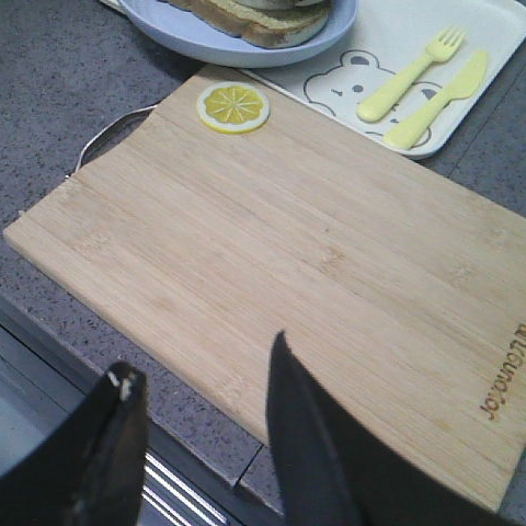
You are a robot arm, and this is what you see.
Seen from the wrist camera, the wooden cutting board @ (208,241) is offset from the fingertips by 0.2 inches to the right.
The distance between the lens and the sandwich @ (274,24) is 18.2 inches.
The arm brings its fingertips to the lemon by translating the gripper 0.9 inches to the right, 1.1 inches up and 13.7 inches forward.
From the end effector fingertips to the plate @ (186,43) it is 14.6 inches.
